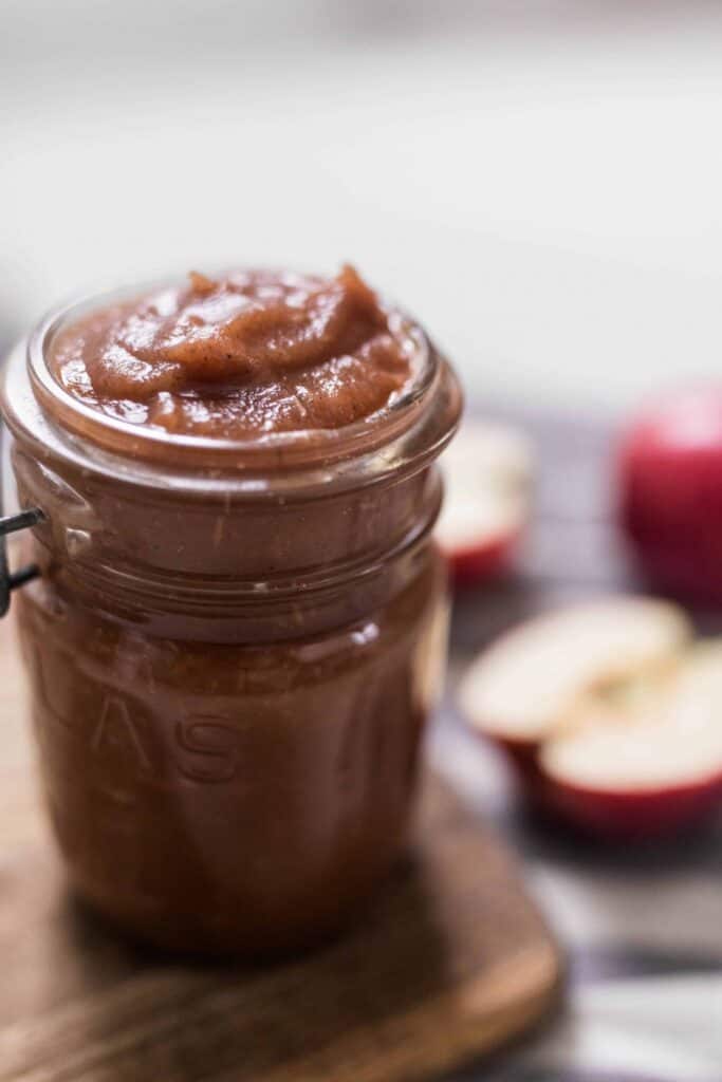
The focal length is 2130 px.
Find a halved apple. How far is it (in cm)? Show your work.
Pixel: (568, 664)
Endpoints: (463, 711), (680, 610)
Size in the image = √((680 − 463)² + (711 − 610)²) = 239 px
Physical size ≈ 6.6 cm
Depth = focal length × physical size ÷ size in the image = 2130 × 6.6 ÷ 239 = 58.8 cm
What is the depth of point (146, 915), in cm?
49.8
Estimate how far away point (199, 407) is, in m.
0.453
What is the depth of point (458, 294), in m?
0.790
